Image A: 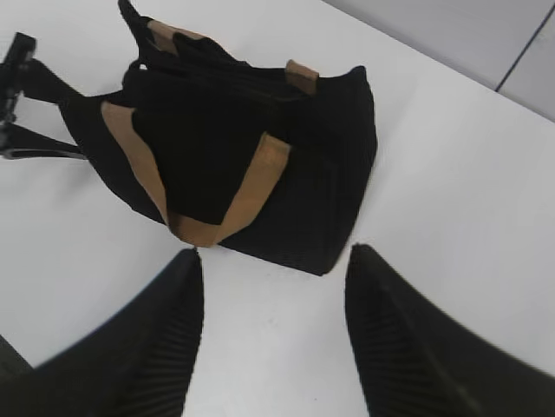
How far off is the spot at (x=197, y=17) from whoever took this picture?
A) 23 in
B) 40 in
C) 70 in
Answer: A
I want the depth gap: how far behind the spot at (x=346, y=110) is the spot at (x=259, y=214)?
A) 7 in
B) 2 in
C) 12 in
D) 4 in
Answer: B
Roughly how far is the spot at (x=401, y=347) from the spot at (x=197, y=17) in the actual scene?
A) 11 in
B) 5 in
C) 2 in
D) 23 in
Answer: D
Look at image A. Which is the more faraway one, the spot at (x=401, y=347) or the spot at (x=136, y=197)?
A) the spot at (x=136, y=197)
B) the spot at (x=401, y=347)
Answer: A
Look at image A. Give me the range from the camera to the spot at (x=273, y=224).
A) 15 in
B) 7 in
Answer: A
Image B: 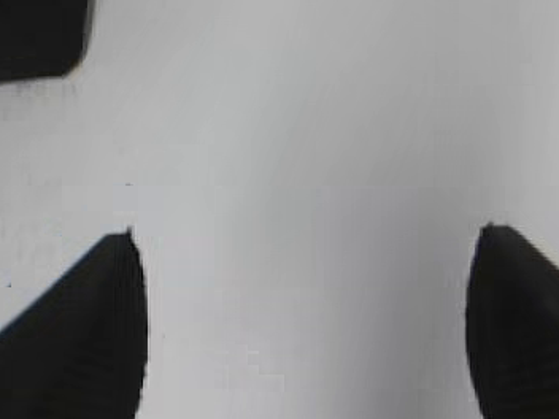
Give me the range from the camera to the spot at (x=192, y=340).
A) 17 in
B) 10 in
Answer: A
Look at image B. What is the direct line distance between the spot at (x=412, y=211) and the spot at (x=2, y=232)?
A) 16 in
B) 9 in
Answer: B
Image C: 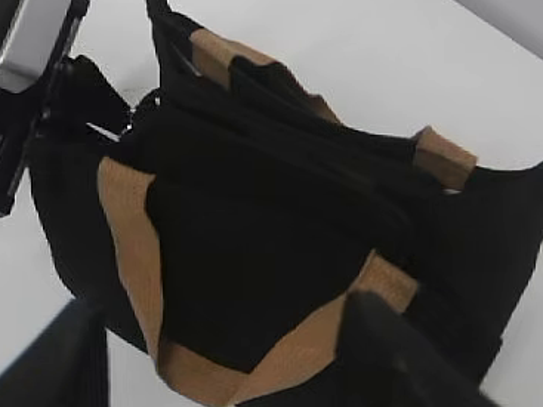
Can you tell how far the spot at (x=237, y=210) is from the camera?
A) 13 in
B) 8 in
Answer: A
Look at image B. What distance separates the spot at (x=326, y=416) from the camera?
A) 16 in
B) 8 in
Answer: A
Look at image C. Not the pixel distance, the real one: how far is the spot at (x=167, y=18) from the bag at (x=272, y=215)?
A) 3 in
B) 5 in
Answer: B
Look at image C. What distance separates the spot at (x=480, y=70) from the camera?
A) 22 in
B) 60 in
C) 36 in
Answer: A
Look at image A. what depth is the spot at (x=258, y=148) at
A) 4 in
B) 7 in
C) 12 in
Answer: C
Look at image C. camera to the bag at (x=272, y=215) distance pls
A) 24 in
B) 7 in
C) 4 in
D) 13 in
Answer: D
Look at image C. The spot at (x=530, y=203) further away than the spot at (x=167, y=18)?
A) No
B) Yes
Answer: A
